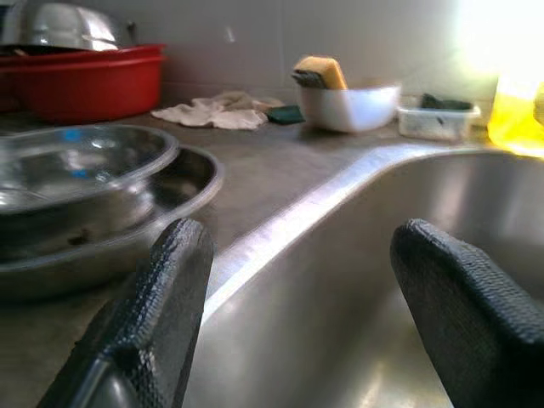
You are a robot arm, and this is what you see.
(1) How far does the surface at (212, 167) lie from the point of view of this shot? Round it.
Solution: 25 centimetres
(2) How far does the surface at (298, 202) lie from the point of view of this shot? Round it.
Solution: 27 centimetres
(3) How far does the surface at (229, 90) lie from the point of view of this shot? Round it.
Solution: 67 centimetres
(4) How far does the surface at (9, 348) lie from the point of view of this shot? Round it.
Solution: 15 centimetres
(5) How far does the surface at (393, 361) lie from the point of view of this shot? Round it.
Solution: 35 centimetres
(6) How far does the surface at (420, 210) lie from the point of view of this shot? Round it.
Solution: 37 centimetres
